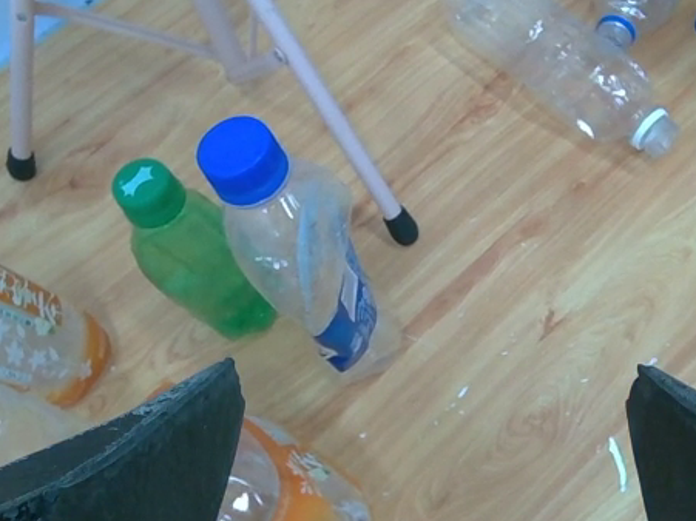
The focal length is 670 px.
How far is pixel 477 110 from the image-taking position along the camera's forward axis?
52.1cm

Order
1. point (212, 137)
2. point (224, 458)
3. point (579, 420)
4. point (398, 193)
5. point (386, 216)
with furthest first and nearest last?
point (398, 193) > point (386, 216) > point (579, 420) > point (212, 137) > point (224, 458)

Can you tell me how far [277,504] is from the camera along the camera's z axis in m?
0.27

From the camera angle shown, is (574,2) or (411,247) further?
(574,2)

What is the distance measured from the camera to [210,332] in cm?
48.1

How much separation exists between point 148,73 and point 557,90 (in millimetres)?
344

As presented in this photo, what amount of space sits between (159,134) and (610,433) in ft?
1.36

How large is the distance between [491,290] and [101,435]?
37.4cm

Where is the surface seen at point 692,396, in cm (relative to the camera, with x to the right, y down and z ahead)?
(6.4, 2.5, 11.5)

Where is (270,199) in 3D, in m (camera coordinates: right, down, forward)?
(-0.029, -0.023, 0.267)

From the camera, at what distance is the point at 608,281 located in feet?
1.44

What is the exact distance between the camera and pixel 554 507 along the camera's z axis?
38.1 cm

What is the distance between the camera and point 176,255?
1.227 ft

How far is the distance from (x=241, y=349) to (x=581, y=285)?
0.24 metres

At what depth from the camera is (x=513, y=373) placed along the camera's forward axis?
423mm

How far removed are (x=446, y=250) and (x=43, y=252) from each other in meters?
0.30

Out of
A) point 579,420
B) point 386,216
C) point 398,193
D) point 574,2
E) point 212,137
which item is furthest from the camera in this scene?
point 574,2

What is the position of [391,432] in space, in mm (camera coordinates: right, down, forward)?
(28, 110, 423)

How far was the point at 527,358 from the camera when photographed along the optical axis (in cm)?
42.6

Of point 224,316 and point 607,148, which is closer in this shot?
point 224,316

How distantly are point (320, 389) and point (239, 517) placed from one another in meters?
0.18

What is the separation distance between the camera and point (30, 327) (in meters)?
0.42

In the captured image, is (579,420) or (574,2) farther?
(574,2)
